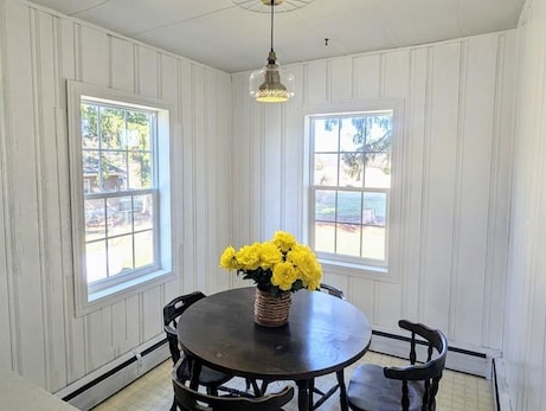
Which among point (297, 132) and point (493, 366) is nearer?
point (493, 366)

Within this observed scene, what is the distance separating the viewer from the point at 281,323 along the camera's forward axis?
1.97m

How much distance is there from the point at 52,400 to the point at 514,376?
2.33 metres

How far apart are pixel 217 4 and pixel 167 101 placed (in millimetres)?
1118

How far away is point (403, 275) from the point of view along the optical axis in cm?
312

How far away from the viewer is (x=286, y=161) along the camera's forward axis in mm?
3534

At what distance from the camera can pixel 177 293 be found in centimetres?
328

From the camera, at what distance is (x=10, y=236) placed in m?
2.08

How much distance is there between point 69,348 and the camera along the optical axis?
95.6 inches

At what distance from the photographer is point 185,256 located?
10.9 ft

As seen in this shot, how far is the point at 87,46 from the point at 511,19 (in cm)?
281

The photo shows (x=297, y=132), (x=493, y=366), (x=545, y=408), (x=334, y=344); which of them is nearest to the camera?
(x=545, y=408)

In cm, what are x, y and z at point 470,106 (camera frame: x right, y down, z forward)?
(149, -76, 274)

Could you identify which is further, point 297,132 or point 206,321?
point 297,132

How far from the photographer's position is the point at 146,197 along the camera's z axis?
304 centimetres

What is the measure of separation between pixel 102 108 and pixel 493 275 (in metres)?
3.17

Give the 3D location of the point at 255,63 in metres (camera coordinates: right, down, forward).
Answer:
(-0.17, -1.34, 3.36)

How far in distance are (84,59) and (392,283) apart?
292cm

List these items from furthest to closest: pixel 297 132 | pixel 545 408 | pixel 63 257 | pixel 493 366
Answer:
pixel 297 132, pixel 493 366, pixel 63 257, pixel 545 408

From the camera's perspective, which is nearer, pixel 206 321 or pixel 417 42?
pixel 206 321

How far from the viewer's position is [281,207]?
11.8 feet

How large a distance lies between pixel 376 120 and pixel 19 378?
2948mm

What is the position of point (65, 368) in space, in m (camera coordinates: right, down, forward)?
(-1.36, 1.07, 2.41)
